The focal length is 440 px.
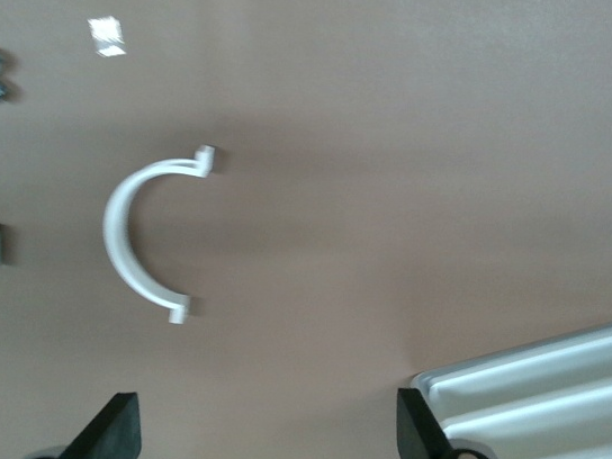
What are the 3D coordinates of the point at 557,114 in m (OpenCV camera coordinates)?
(0.234, -0.107, 0.409)

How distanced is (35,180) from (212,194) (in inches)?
7.46

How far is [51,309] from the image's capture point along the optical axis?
506 millimetres

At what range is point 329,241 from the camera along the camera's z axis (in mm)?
461

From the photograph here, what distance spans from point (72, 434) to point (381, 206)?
506 millimetres

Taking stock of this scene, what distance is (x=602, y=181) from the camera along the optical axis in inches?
16.82

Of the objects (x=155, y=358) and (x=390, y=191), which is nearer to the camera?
(x=390, y=191)

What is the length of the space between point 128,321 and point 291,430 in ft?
0.803

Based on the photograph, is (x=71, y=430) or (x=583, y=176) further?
(x=71, y=430)

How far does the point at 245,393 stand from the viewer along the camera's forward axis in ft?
1.749

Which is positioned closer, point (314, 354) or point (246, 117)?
point (246, 117)

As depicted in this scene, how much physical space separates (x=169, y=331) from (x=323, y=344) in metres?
0.182

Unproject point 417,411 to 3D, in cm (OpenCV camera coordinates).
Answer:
(3.4, 5.5, 13.1)

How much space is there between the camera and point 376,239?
458 mm

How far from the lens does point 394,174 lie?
43.4 centimetres

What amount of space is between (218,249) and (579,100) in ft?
1.244

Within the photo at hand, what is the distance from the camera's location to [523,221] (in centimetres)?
44.4

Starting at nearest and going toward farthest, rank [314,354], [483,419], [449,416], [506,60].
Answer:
[506,60], [483,419], [449,416], [314,354]

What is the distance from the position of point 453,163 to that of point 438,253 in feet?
0.313

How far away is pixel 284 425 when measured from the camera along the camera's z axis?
1.795ft

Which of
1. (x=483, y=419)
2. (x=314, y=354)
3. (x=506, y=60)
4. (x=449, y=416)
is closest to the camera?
(x=506, y=60)

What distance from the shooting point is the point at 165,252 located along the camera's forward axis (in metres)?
0.474

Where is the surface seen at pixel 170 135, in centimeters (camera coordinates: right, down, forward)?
(-13.5, -9.3, 43.1)
